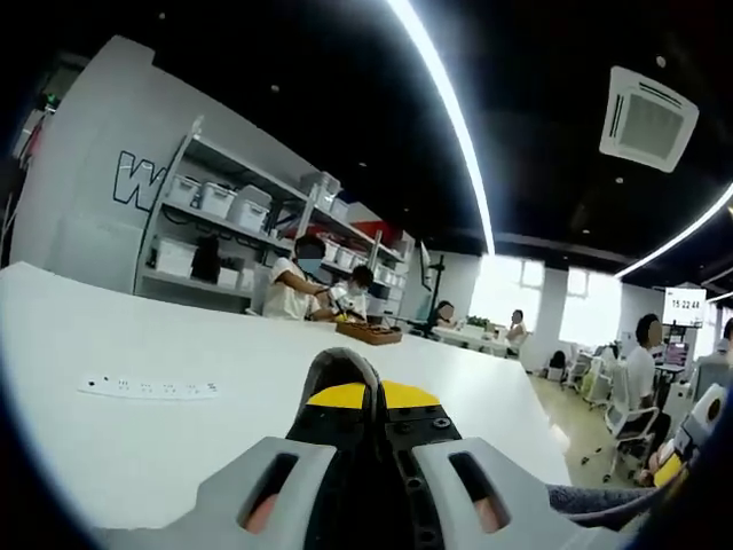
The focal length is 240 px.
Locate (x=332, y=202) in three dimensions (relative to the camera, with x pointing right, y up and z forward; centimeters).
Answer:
(-46.5, 89.5, 283.6)

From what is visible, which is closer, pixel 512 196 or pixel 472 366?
pixel 472 366

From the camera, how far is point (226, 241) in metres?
2.234

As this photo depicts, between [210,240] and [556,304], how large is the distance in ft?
19.543

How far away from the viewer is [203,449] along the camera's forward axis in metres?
0.183

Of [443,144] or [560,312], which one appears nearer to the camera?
[443,144]

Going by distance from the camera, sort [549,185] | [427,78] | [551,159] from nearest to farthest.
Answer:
[427,78], [551,159], [549,185]

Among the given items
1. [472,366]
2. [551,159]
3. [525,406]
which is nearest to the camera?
[525,406]

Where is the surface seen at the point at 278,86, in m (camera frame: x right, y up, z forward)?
(-0.924, 1.899, 1.752)

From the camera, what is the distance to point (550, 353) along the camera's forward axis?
12.618 feet

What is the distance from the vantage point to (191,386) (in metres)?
0.308

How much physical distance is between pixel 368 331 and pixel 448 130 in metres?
2.232

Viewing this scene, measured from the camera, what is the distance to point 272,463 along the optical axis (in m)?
0.047

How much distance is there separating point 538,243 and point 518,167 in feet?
8.305

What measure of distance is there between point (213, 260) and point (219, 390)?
2030mm

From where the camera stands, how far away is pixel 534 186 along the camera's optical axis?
2629mm

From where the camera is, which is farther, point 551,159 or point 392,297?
point 392,297

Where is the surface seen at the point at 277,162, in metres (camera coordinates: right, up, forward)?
(-1.160, 1.414, 2.628)

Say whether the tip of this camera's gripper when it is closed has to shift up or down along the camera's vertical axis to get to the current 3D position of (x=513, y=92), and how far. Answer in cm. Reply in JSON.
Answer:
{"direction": "up", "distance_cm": 166.5}

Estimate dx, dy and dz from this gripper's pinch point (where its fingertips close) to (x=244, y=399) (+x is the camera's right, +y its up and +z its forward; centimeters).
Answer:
(-22.4, -17.0, 22.7)

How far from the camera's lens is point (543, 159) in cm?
207.9

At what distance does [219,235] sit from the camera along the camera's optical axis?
2128 millimetres

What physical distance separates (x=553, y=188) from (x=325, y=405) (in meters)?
3.698

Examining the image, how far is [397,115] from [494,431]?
8.656 feet

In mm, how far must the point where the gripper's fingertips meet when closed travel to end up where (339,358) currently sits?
16

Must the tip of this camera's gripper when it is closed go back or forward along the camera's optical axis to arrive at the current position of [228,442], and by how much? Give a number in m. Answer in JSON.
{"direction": "forward", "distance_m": 0.097}

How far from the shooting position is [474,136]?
2.169 metres
